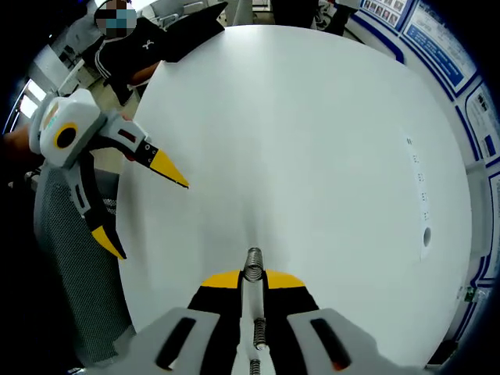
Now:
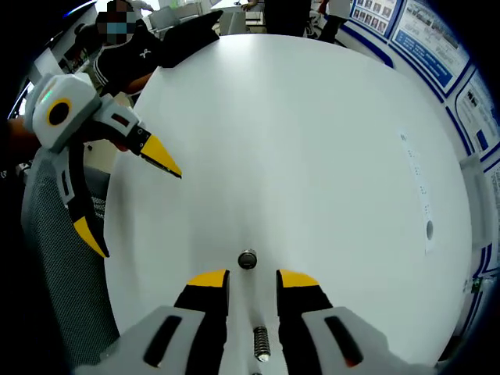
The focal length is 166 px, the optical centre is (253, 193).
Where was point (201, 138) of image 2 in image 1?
[208, 140]
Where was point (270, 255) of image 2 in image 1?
[275, 253]
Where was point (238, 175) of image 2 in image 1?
[244, 179]
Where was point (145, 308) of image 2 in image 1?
[158, 301]
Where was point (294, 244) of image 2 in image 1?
[296, 246]
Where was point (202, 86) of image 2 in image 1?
[207, 83]
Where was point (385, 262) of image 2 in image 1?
[381, 264]
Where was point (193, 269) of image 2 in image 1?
[204, 269]
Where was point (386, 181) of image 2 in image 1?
[389, 185]
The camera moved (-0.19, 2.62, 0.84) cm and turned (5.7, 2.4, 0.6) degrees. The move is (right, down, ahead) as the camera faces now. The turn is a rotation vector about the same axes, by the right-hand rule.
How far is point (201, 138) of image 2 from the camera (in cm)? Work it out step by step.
In image 1: (208, 140)
Lens distortion: small
With the camera's turn undone = (208, 140) rotated by (-5.7, -2.4, -0.6) degrees = (201, 158)
Disparity in y = 158 − 138 = 20 px
Pixels from centre = 158 − 193 = -35 px
Depth = (focal length × move down − pixels from centre × move ahead) ÷ disparity = (166 × 2.62 − (-35) × 0.84) ÷ 20 = (434.92 − (-29.4)) ÷ 20 = 464.32 ÷ 20 = 23.2 cm
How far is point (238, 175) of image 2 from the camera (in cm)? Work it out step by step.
In image 1: (244, 179)
Lens distortion: small
With the camera's turn undone = (244, 179) rotated by (-5.7, -2.4, -0.6) degrees = (237, 196)
Disparity in y = 196 − 175 = 21 px
Pixels from centre = 196 − 193 = 3 px
Depth = (focal length × move down − pixels from centre × move ahead) ÷ disparity = (166 × 2.62 − 3 × 0.84) ÷ 21 = (434.92 − 2.52) ÷ 21 = 432.4 ÷ 21 = 20.6 cm
